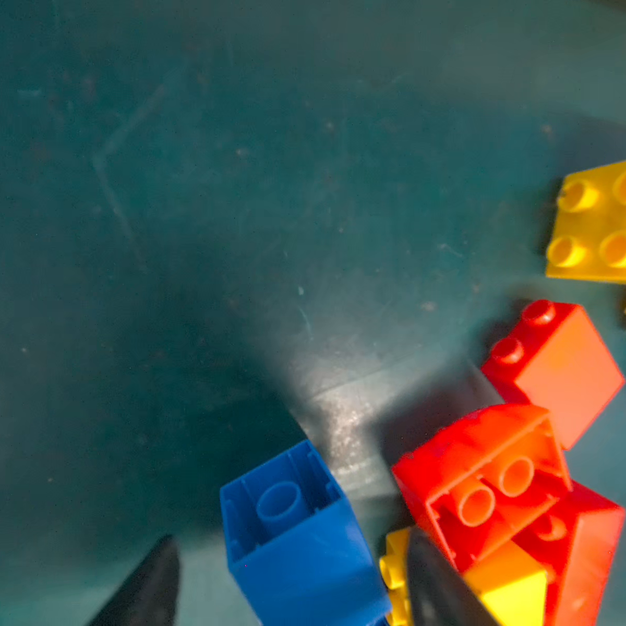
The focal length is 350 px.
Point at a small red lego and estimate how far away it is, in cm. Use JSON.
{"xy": [553, 368], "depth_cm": 11.5}
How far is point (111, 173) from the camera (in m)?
0.085
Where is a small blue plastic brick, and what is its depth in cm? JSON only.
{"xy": [302, 566], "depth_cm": 8.6}
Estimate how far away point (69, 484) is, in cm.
9.8
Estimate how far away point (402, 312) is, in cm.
11.4
